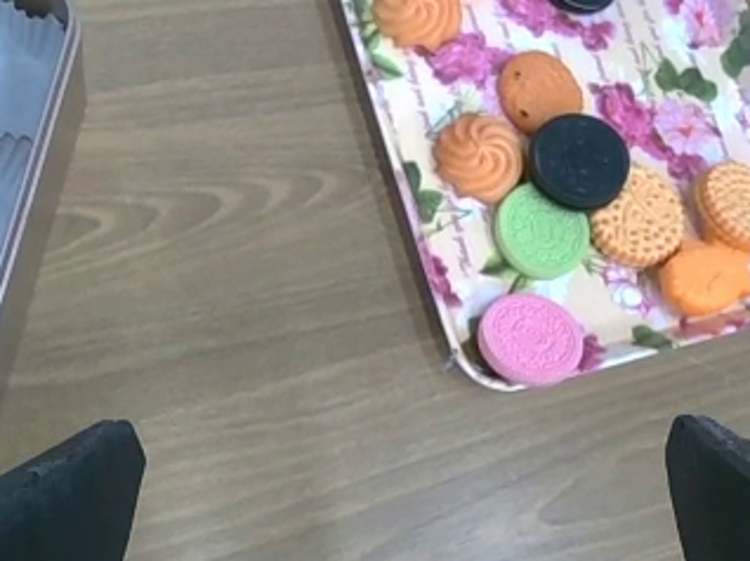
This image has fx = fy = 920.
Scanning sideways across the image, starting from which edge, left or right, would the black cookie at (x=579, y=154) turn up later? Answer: left
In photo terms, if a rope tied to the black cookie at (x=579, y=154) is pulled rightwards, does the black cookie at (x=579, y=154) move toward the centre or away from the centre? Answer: away from the centre
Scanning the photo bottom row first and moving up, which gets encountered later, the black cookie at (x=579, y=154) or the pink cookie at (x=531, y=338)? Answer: the black cookie
